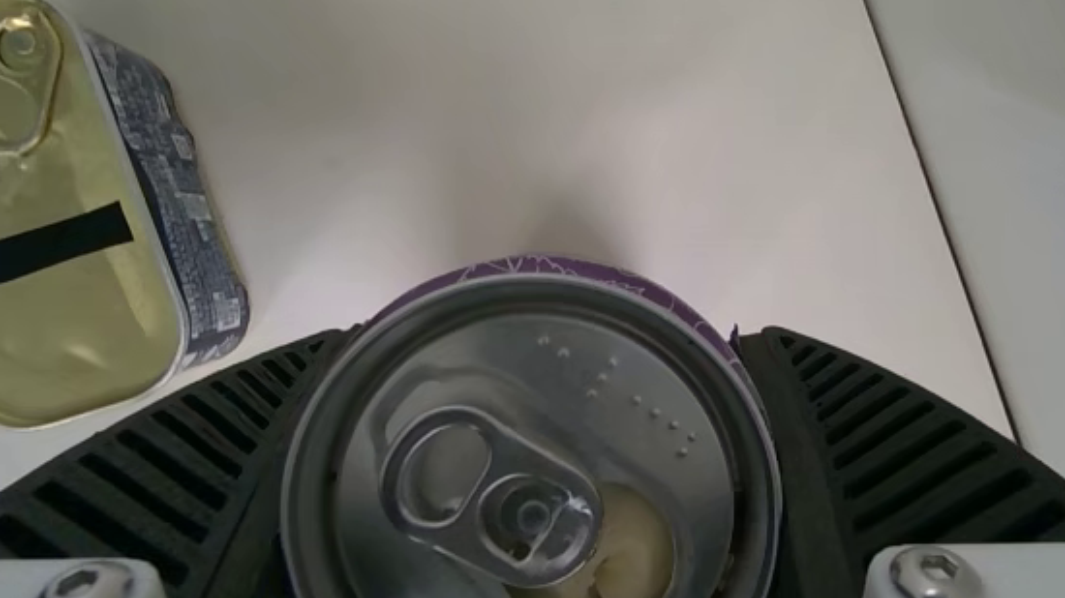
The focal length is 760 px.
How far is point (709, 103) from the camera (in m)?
0.230
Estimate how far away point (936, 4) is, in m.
0.204
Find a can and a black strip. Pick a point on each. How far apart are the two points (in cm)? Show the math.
Can: pixel (117, 291), depth ~ 17.9 cm
Black strip: pixel (18, 256), depth ~ 17.7 cm
Offset across the image ~ 2.4 cm
Depth offset = 17.9 - 17.7 = 0.2 cm
Total distance = sqrt(offset across the image**2 + depth offset**2) = sqrt(2.4**2 + 0.2**2) = 2.4 cm
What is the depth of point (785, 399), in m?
0.099
